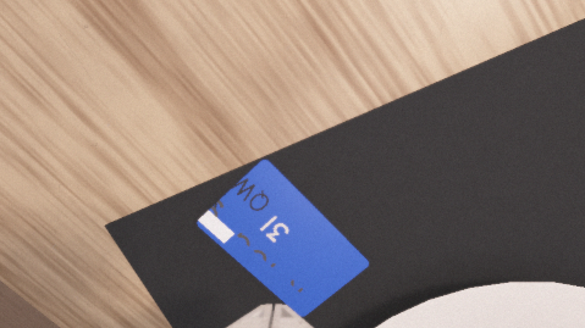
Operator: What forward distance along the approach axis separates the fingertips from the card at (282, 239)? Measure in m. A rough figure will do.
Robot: 0.06
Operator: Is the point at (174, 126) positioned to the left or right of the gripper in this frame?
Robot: left
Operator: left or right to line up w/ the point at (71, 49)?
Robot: left
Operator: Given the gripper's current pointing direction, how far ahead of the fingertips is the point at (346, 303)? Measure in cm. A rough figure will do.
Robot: 7
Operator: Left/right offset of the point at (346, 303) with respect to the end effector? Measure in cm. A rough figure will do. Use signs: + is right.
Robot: +4
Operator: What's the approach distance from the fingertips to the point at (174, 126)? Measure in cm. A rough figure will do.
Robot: 7
